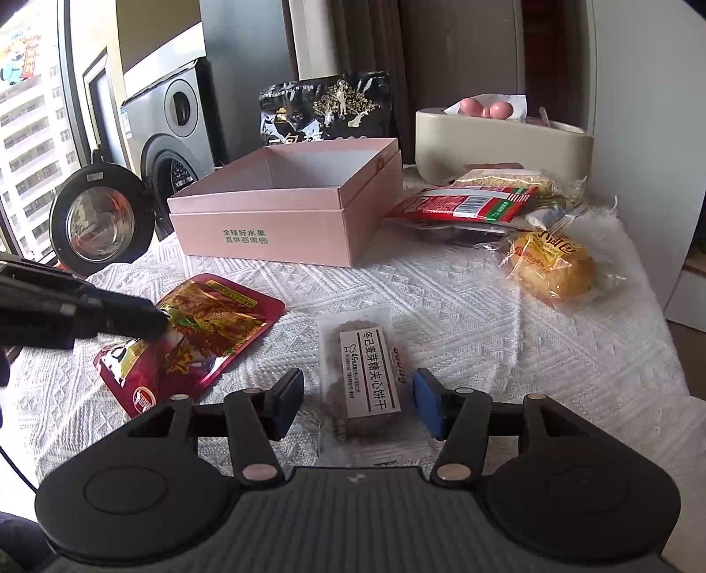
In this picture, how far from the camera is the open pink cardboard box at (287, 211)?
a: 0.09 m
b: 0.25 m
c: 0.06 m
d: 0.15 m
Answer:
b: 0.25 m
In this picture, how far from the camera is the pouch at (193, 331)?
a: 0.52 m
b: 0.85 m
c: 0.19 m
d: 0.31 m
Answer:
c: 0.19 m
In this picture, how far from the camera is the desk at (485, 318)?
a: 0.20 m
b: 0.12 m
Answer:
a: 0.20 m
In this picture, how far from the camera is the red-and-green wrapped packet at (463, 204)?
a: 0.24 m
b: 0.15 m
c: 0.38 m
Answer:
a: 0.24 m
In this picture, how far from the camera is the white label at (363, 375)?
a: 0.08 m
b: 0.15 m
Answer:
b: 0.15 m
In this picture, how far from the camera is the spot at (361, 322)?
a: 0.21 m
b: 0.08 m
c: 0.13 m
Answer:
a: 0.21 m
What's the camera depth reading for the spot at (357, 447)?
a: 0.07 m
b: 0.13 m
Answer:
b: 0.13 m
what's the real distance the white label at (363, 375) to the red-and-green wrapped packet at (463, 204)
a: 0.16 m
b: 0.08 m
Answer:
a: 0.16 m
